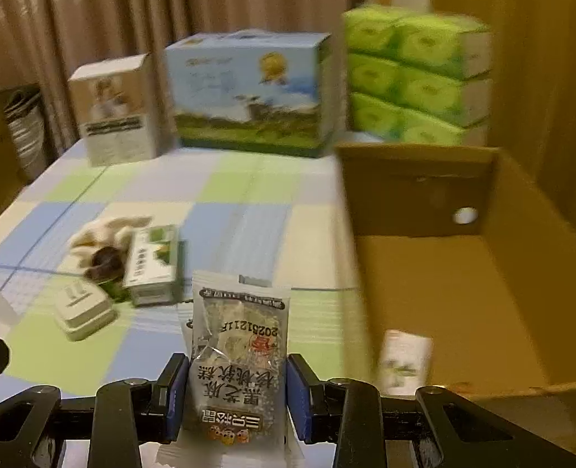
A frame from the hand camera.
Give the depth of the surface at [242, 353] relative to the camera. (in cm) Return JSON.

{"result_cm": 13.4}

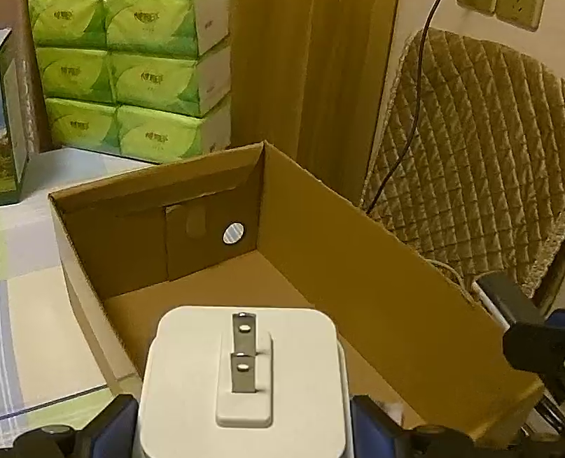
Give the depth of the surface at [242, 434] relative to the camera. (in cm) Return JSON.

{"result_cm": 12.2}

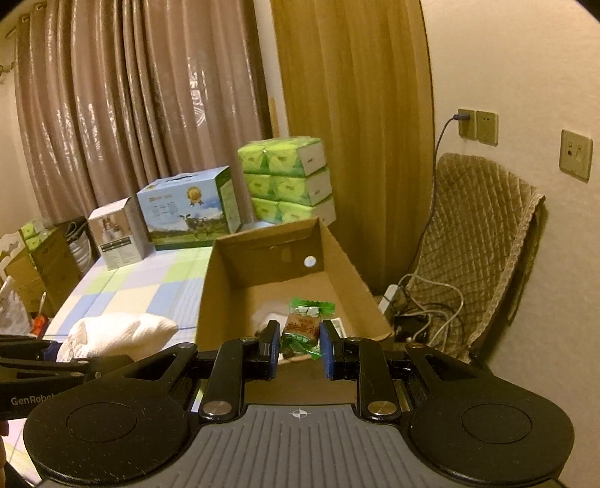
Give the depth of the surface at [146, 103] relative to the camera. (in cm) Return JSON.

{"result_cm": 125.6}

